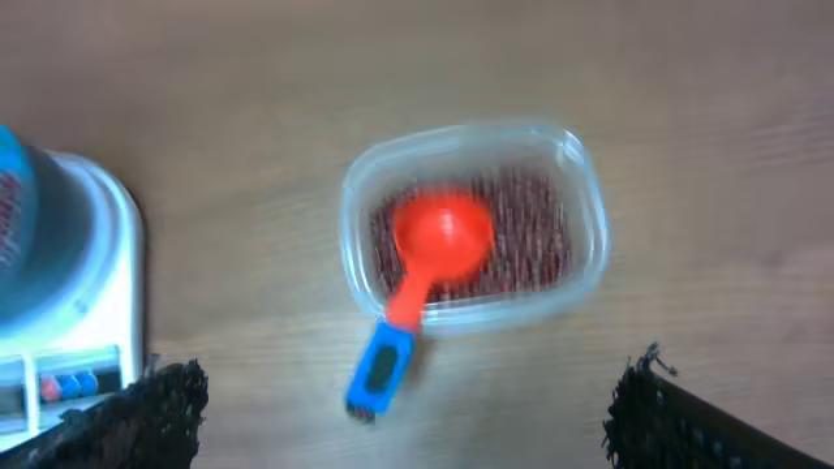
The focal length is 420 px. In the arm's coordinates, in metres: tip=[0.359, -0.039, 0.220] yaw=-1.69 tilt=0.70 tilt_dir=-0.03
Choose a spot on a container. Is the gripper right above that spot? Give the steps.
Container: pixel (452, 151)
Spot straight below the gripper: (436, 361)
Error right in the picture: about 0.012 m
Error up in the picture: about 0.132 m
Picture right, in the arm's axes = (cos(yaw), sin(yaw)) = (cos(-1.69), sin(-1.69)) = (-0.119, -0.993)
Picture up, in the arm's axes = (-sin(yaw), cos(yaw)) = (0.993, -0.119)
Move = error right * picture right + error up * picture up = 0.012 * (-0.119, -0.993) + 0.132 * (0.993, -0.119) = (0.130, -0.028) m
Target = tip + move = (0.359, -0.039) + (0.130, -0.028) = (0.489, -0.067) m
Distance to move = sqrt(0.130^2 + (-0.028)^2) = 0.133 m
Lined up (within 0.02 m)? 0.133 >= 0.02, so no
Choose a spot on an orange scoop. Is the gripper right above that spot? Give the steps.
Orange scoop: pixel (445, 236)
Spot straight below the gripper: (436, 361)
Error right in the picture: about 0.007 m
Error up in the picture: about 0.084 m
Picture right, in the arm's axes = (cos(yaw), sin(yaw)) = (cos(-1.69), sin(-1.69)) = (-0.119, -0.993)
Picture up, in the arm's axes = (-sin(yaw), cos(yaw)) = (0.993, -0.119)
Move = error right * picture right + error up * picture up = 0.007 * (-0.119, -0.993) + 0.084 * (0.993, -0.119) = (0.083, -0.017) m
Target = tip + move = (0.359, -0.039) + (0.083, -0.017) = (0.442, -0.056) m
Distance to move = sqrt(0.083^2 + (-0.017)^2) = 0.085 m
Lined up (within 0.02 m)? 0.085 >= 0.02, so no
